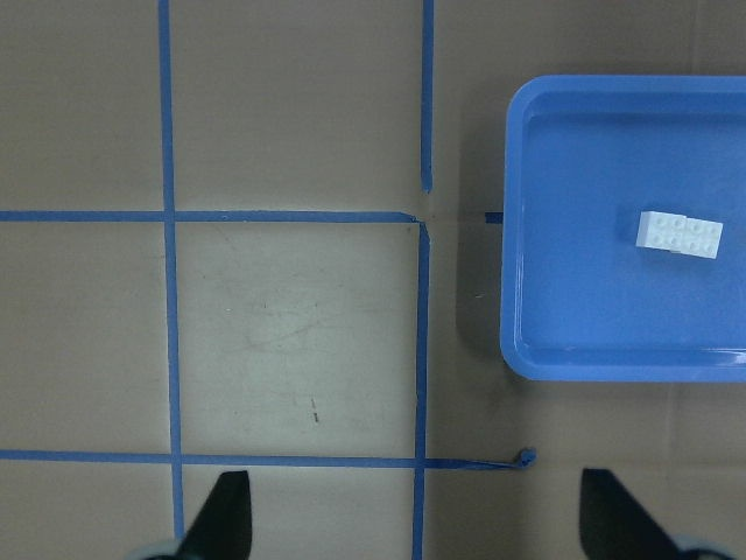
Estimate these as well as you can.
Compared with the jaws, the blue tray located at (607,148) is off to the right.
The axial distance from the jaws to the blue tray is thirty-five centimetres.
